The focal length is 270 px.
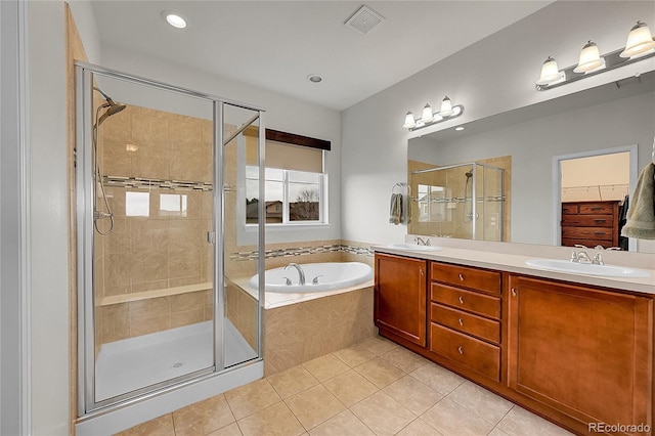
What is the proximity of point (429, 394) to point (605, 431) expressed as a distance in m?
0.84

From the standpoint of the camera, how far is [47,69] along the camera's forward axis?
0.98 m

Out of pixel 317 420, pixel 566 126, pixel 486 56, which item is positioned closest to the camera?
pixel 317 420

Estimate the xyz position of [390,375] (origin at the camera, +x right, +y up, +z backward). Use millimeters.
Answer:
(467, -1167, -2018)

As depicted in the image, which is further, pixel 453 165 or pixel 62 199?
pixel 453 165

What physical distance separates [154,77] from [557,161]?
348 centimetres

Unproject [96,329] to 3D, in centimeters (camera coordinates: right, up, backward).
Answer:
(-136, -65, -160)

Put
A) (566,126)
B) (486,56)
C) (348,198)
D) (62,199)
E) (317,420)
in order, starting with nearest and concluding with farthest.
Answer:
(62,199) < (317,420) < (566,126) < (486,56) < (348,198)

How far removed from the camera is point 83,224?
4.80 feet

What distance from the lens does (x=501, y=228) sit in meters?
2.22

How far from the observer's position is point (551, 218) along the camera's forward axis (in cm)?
196

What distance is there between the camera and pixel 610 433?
1.33 metres

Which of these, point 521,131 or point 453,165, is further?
point 453,165

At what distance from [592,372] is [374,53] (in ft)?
8.84

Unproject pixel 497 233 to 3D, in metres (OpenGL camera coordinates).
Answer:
(1.41, -0.13, -2.25)

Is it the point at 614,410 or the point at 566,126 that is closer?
the point at 614,410

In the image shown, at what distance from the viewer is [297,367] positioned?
2.12m

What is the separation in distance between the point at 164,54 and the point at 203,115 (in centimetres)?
71

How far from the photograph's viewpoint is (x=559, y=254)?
6.25 feet

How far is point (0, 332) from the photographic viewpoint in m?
0.68

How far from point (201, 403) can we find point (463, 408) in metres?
1.64

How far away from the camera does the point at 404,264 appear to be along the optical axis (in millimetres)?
2316

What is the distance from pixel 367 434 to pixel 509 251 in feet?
5.50
